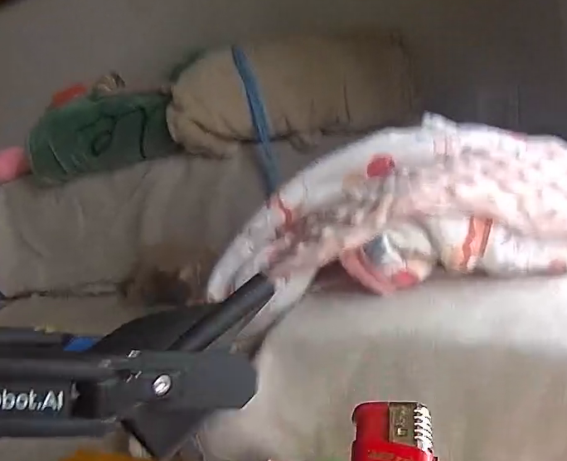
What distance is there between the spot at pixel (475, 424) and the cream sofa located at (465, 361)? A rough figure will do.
5 cm
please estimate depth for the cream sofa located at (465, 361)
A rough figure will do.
40 cm
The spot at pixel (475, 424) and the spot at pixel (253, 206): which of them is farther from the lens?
The spot at pixel (253, 206)
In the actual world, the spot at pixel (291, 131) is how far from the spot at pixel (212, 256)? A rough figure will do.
26 cm
